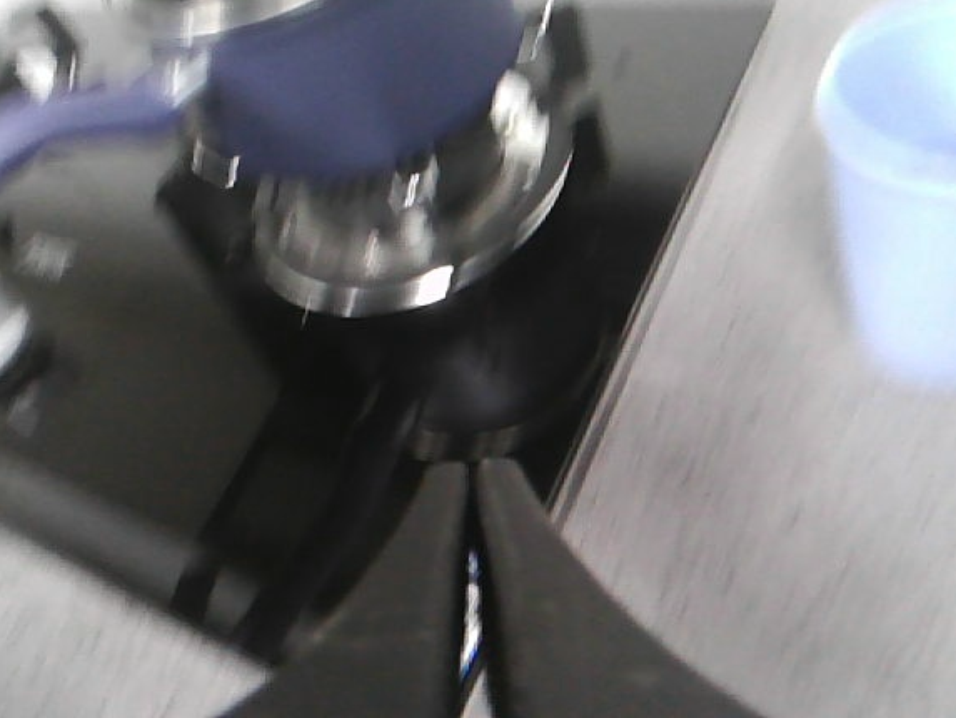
From the hand's current position, the pale blue ribbed cup is to the right.
Aligning the fingers with the pale blue ribbed cup, as seen in the wrist camera, takes a vertical move of 1.6 inches up.
